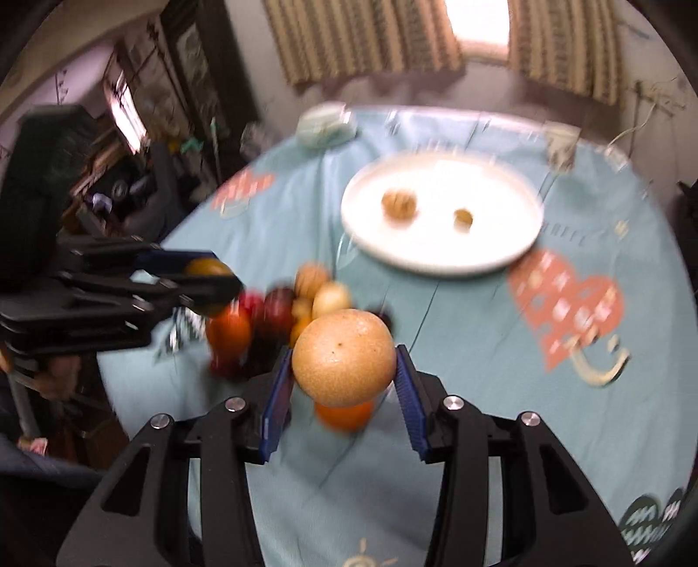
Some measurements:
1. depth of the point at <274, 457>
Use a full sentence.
The point at <274, 457> appears at a camera distance of 18.4 centimeters.
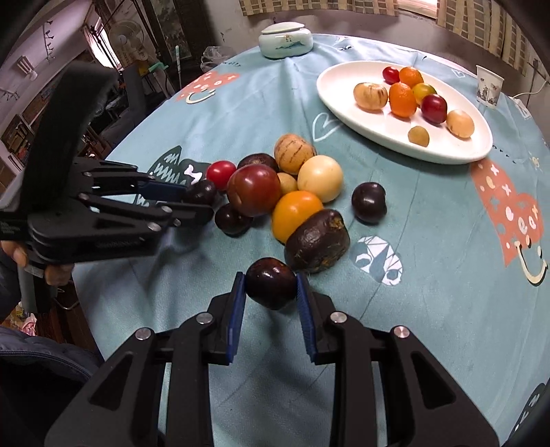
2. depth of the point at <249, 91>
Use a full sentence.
The point at <249, 91> appears at a camera distance of 31.3 centimeters.
